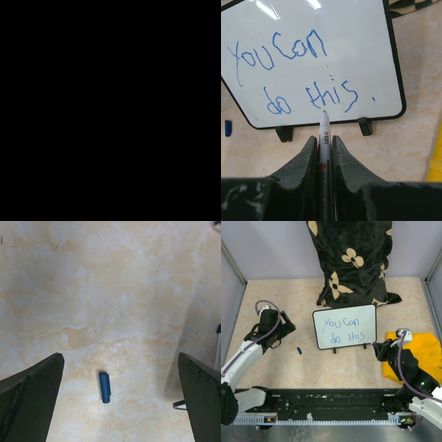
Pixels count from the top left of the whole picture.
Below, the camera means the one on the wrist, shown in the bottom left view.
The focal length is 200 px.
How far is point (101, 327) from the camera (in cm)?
26.1
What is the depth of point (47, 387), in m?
0.12
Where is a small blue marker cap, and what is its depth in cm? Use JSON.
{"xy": [105, 387], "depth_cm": 26.3}
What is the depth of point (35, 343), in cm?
23.5
